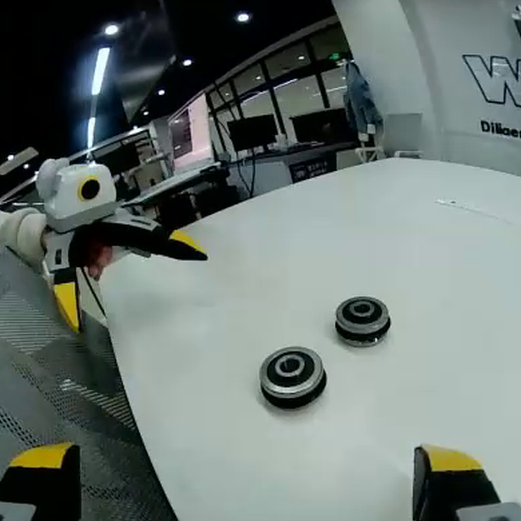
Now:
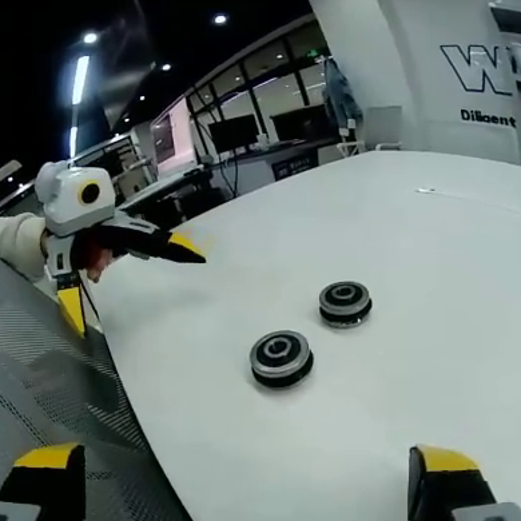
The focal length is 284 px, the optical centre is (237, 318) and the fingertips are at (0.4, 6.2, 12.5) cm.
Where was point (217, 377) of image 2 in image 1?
[223, 391]
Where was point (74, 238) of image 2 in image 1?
[73, 234]
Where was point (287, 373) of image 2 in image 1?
[299, 394]
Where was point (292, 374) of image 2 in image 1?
[304, 395]
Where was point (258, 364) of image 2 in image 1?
[268, 382]
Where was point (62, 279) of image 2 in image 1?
[59, 274]
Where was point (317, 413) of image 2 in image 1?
[327, 438]
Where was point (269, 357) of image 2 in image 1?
[280, 375]
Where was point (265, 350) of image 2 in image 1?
[276, 368]
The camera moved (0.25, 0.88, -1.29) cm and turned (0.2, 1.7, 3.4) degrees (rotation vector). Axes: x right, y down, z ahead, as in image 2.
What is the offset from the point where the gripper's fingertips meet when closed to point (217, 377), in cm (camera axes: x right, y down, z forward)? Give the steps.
Same point in image 1: (223, 391)
Lens distortion: small
Without the rotation = (223, 391) rotated by (-0.2, -1.7, -3.4) degrees = (219, 393)
Shift in y = 393 - 377 = 16 px
Pixels from centre = 393 - 318 = 75 px
Depth = (focal length * move down - pixels from centre * move ahead) / shift = (284 * 0.88 - 75 * (-1.29)) / 16 = (249.92 - (-96.75)) / 16 = 346.67 / 16 = 21.7 cm
Right of the camera = (x - centre x) * depth / focal length = (217 - 237) * 21.7 / 284 = -1.5 cm
Down from the camera = (y - centre y) * depth / focal length = (377 - 318) * 21.7 / 284 = 4.5 cm
From the fingertips = (right, down, depth) - fingertips = (-1.5, 4.5, 21.7) - (0.4, 6.2, 12.5) = (-1.9, -1.7, 9.2) cm
Between the fingers? no
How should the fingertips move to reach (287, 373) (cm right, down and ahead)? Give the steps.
Same point in image 1: (299, 394)
Lens distortion: too large to triangulate
Depth ~ 17.9 cm
Right of the camera = (x - centre x) * depth / focal length = (287 - 237) * 17.9 / 284 = 3.2 cm
Down from the camera = (y - centre y) * depth / focal length = (373 - 318) * 17.9 / 284 = 3.5 cm
From the fingertips = (right, down, depth) - fingertips = (3.2, 3.5, 17.9) - (0.4, 6.2, 12.5) = (2.8, -2.7, 5.4) cm
Between the fingers? no
